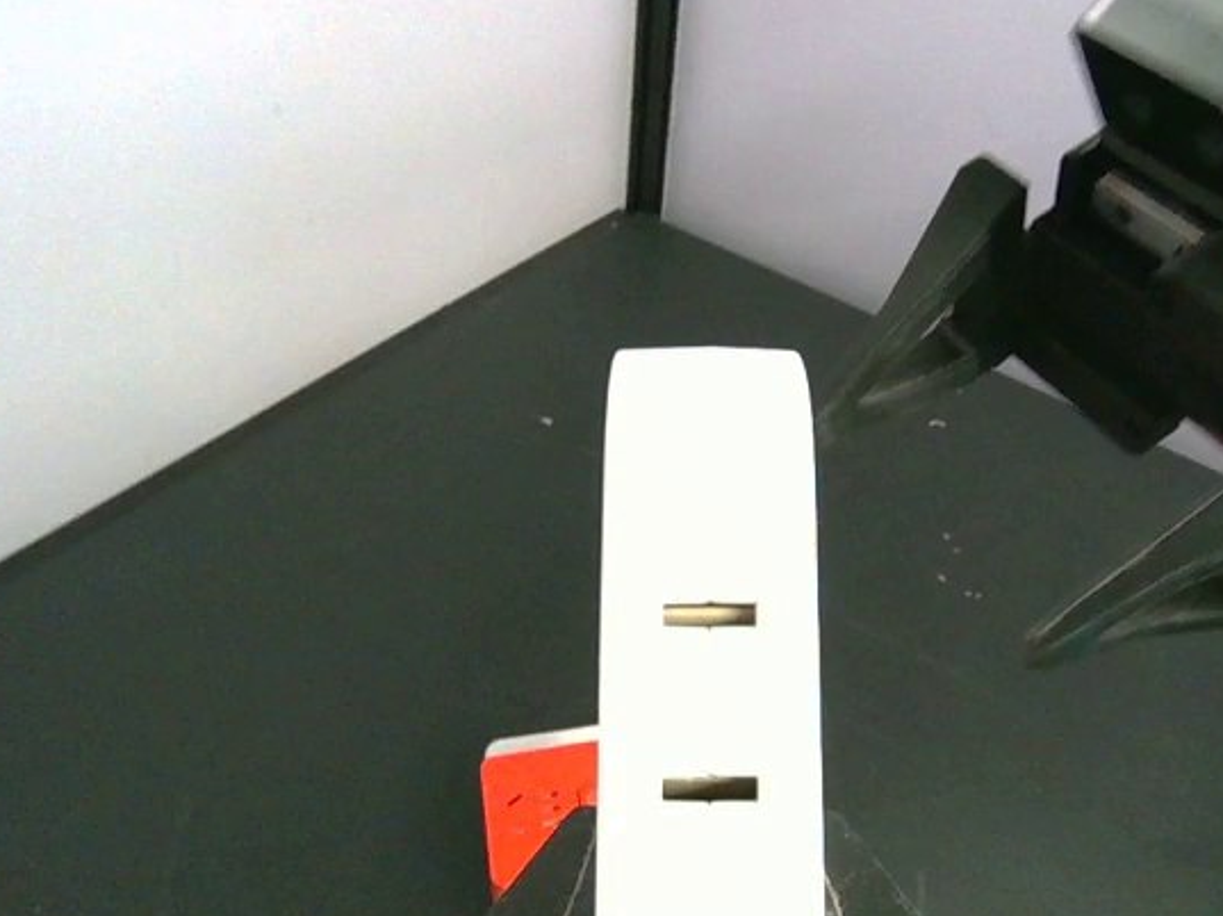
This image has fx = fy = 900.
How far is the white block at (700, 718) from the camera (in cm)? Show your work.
Real size ~ 1.8 cm
Opposite edges: (600, 718), (818, 718)
Apparent size = 818 - 600 = 218 px
Distance from the camera = focal length * real size / apparent size = 900 * 1.8 / 218 = 7.4 cm
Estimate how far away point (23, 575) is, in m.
0.530
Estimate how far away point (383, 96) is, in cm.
62.9
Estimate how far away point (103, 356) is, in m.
0.545
